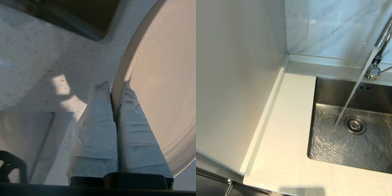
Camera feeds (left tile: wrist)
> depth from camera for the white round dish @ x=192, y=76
Around 8.4 in
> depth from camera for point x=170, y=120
Around 8.8 in
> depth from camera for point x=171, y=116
Around 8.7 in
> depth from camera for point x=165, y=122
Around 8.6 in
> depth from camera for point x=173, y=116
Around 8.8 in
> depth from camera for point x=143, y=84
Around 6.6 in
